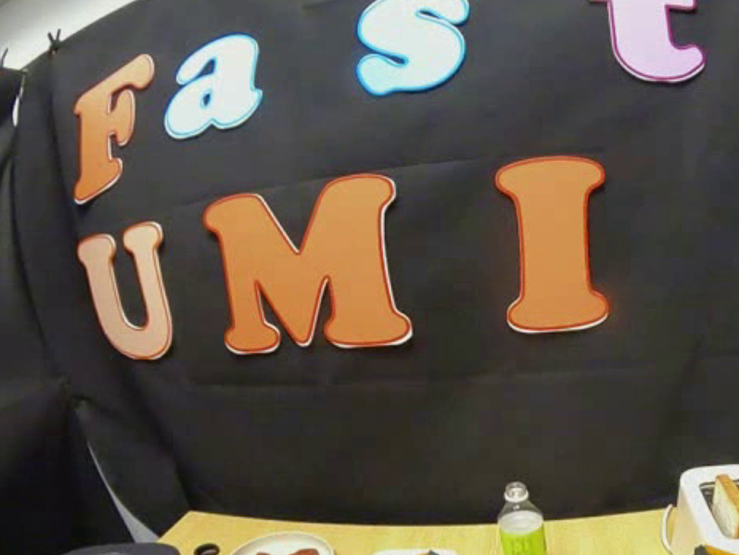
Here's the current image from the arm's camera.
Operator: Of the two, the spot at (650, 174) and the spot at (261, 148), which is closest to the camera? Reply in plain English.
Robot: Pretty sure it's the spot at (650, 174).
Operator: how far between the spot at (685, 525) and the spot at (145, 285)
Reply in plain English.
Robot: Straight line: 1.077 m.
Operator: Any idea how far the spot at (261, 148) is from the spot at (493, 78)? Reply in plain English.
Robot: Best guess: 0.418 m.
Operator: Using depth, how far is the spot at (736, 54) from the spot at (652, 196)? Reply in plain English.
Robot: I'd say 0.342 m.
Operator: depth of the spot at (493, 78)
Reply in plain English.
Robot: Depth: 0.737 m.
